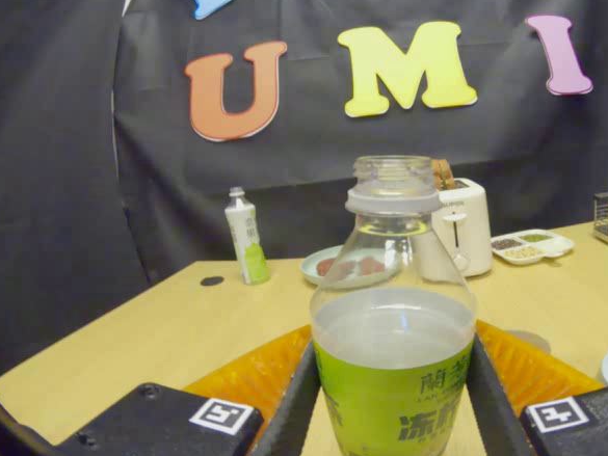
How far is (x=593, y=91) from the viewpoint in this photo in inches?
22.78

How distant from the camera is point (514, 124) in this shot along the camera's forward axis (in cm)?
66.3

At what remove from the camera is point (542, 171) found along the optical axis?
67.0 cm

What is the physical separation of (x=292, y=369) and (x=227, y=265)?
0.706 m

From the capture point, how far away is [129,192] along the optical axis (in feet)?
2.901

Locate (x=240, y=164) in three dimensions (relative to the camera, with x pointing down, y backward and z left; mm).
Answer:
(-177, -831, 167)

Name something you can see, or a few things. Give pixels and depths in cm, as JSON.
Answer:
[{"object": "bottle", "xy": [393, 330], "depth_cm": 9.8}]

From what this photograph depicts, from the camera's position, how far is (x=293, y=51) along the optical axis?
770 millimetres

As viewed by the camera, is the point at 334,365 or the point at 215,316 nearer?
the point at 334,365

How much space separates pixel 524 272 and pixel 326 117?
596 millimetres

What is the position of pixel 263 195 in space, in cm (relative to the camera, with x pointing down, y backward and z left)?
(-8.9, -83.1, 10.3)

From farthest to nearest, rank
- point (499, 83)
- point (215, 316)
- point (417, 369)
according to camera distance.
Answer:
point (499, 83)
point (215, 316)
point (417, 369)

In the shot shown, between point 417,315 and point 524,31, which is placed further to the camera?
point 524,31

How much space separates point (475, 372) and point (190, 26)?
1.136 m

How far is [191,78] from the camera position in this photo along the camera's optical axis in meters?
0.830

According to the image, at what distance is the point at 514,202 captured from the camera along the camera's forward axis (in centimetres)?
70.3

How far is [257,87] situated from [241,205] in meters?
0.411

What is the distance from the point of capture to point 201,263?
0.850 m
